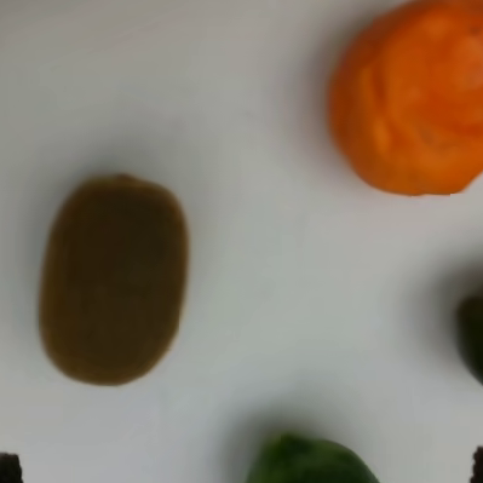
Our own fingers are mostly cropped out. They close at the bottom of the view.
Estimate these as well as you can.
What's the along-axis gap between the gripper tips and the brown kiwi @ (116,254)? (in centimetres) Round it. 12 cm
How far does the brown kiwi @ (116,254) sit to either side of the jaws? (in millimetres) 37 mm left
